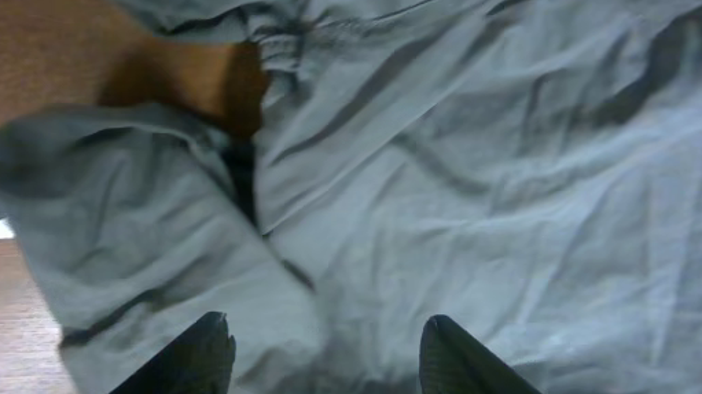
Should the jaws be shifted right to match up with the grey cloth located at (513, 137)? Yes.
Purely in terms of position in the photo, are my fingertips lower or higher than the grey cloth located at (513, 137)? Lower.
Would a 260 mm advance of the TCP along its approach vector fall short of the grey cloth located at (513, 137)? No.
